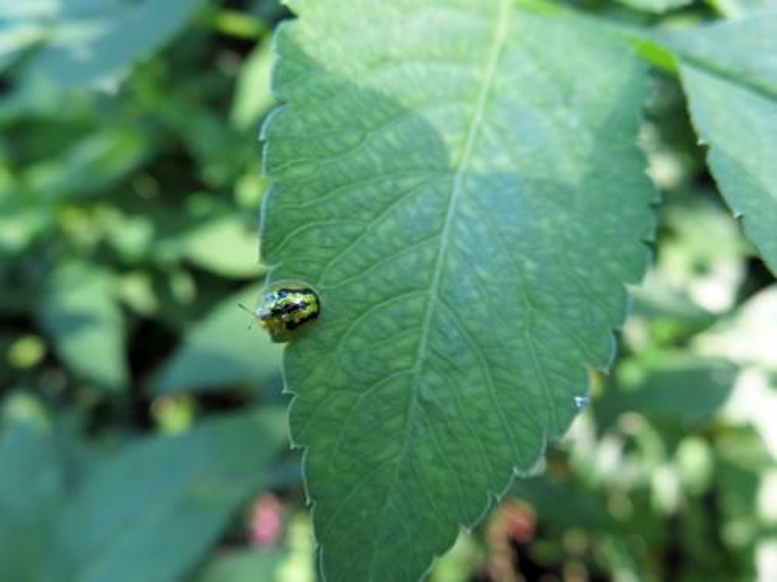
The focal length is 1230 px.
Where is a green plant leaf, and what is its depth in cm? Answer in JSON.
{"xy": [221, 351], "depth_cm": 20.7}
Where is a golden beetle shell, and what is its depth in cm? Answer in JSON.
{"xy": [288, 309], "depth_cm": 13.6}
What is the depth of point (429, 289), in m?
0.137
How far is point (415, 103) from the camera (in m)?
0.143
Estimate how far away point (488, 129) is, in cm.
14.4
